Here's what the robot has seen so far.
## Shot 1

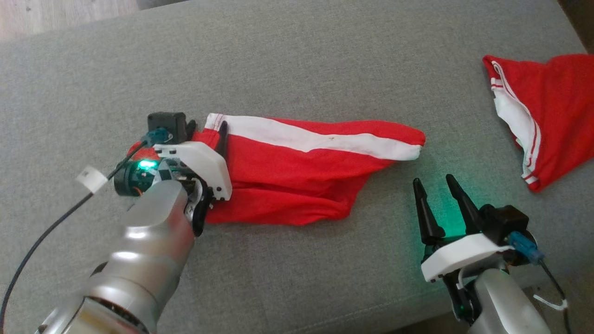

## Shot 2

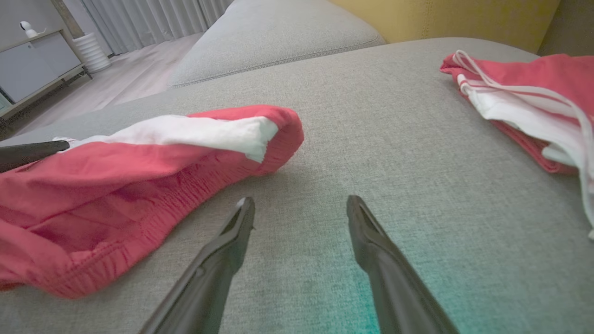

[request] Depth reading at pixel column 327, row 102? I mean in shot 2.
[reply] 22 cm
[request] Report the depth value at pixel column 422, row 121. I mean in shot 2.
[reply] 18 cm
